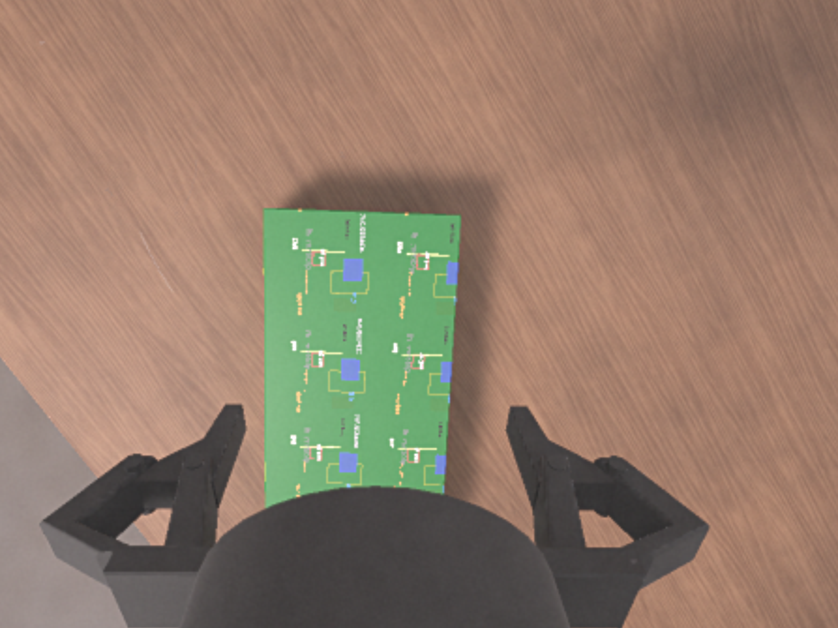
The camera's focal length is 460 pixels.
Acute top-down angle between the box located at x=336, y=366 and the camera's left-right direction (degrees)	87
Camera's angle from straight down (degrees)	14
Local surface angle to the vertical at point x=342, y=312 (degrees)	90
